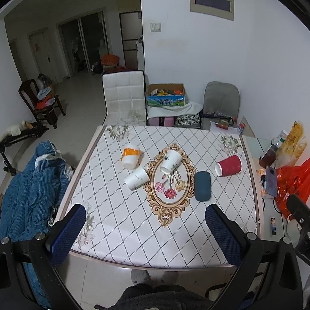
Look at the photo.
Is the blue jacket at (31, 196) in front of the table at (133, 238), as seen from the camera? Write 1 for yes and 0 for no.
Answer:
0
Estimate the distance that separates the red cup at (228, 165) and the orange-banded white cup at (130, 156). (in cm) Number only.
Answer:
41.7
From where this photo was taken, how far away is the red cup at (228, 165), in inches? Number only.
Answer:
22.0
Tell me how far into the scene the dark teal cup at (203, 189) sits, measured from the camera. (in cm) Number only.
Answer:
50.8
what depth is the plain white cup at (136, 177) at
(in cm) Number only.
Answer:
54.4
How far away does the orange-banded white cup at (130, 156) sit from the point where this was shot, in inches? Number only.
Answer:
23.6
